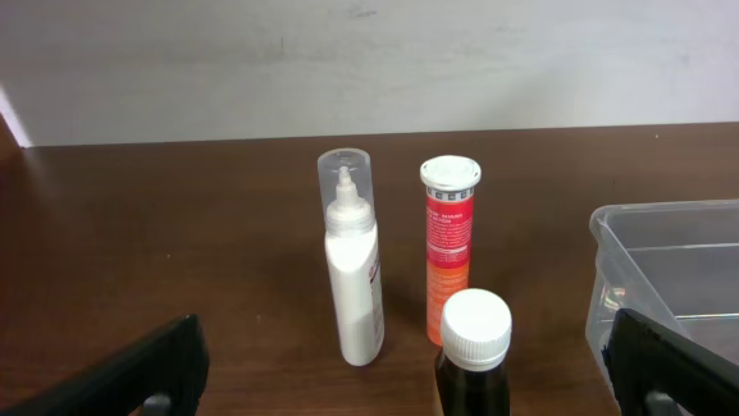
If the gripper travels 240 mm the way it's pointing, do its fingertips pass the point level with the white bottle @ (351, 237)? yes
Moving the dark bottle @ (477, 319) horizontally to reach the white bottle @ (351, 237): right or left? left
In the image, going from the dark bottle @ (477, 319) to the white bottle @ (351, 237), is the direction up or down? up
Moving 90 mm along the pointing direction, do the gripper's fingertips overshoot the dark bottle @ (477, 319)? yes
